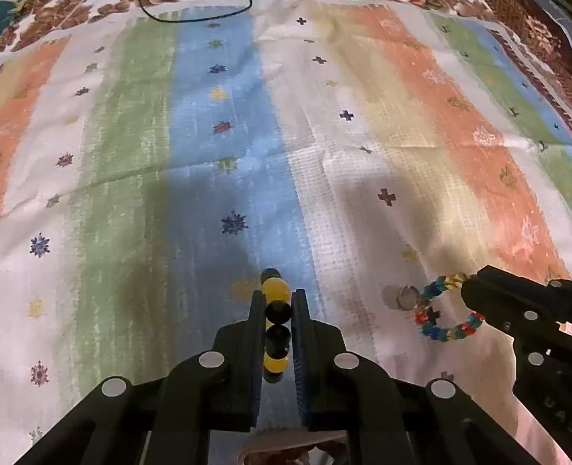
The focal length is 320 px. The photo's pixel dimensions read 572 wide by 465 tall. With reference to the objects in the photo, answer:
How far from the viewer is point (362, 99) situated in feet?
1.134

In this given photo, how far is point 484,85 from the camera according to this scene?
417 mm

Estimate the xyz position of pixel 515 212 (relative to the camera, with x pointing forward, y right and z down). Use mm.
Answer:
(293, 267, -21)

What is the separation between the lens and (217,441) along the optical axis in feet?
0.592

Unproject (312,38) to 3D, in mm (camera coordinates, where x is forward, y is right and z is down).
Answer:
(406, 41, -292)

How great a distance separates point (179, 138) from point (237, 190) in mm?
92

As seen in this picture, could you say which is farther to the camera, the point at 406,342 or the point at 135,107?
the point at 135,107

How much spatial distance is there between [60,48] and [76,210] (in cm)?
38.9

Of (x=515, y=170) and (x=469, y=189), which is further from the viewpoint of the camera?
(x=515, y=170)

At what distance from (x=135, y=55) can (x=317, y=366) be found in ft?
1.531

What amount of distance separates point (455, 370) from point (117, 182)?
1.136ft

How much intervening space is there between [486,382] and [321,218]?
20.9 cm

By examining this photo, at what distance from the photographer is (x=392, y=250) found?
0.843ft

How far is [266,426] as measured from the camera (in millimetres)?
192

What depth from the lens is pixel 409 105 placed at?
0.351 m

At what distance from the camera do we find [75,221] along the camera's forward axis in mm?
244

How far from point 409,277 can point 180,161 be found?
23.5 centimetres

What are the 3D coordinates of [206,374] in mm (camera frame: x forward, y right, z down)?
(72, -20, 36)

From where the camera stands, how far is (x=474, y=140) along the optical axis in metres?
0.335

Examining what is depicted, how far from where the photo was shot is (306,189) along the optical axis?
0.279m

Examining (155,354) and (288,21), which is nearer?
(155,354)

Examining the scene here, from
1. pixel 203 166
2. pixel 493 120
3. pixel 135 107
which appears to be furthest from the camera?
pixel 493 120

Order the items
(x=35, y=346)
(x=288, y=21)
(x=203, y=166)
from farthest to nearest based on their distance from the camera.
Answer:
(x=288, y=21)
(x=203, y=166)
(x=35, y=346)
